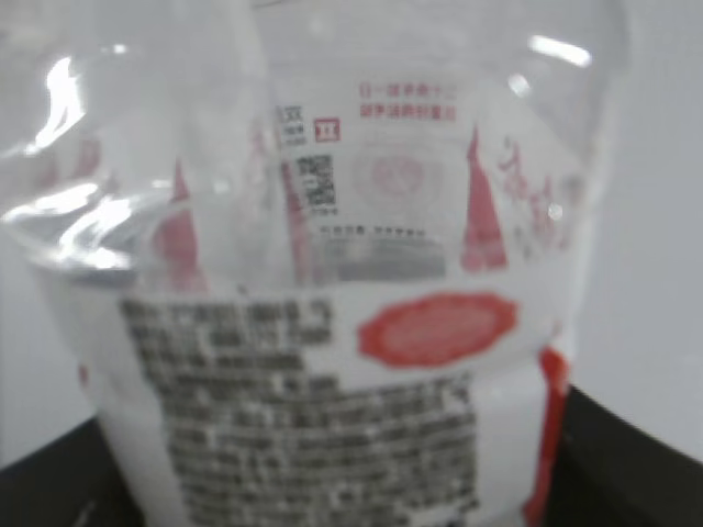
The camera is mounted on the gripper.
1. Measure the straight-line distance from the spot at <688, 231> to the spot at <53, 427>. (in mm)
Estimated: 388mm.
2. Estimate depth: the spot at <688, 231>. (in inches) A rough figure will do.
Around 12in.
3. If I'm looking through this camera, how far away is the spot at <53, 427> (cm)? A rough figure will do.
I'd estimate 32cm.
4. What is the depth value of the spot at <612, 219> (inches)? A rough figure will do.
Depth: 13in.
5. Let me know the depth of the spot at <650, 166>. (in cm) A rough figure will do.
The spot at <650, 166> sits about 32cm away.
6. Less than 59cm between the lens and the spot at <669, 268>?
Yes
